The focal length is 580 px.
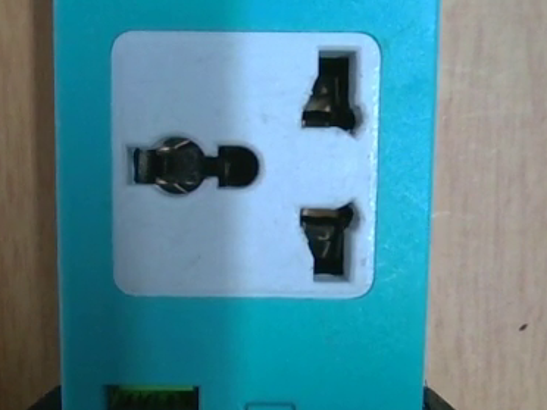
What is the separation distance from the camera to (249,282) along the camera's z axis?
7.5 centimetres

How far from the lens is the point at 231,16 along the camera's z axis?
0.07 metres

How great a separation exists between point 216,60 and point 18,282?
0.06 meters

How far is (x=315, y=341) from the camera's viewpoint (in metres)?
0.08

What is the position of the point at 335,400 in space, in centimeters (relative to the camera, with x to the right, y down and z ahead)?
(0.8, 2.6, 7.7)

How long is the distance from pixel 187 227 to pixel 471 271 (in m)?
0.06

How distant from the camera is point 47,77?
0.330 ft

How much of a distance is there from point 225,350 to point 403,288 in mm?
25

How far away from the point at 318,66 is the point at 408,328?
3.6cm

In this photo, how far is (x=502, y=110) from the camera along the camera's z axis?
0.10 m

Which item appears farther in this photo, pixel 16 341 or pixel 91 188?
pixel 16 341

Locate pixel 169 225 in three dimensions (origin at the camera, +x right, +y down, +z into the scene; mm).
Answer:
(-14, 3, 74)

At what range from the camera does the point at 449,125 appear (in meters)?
0.10

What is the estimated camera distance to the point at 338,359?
3.01 inches

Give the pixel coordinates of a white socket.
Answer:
(243, 162)

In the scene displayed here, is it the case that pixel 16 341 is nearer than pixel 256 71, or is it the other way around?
pixel 256 71

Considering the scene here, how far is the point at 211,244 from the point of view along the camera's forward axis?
0.07m

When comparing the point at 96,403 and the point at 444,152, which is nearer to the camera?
the point at 96,403
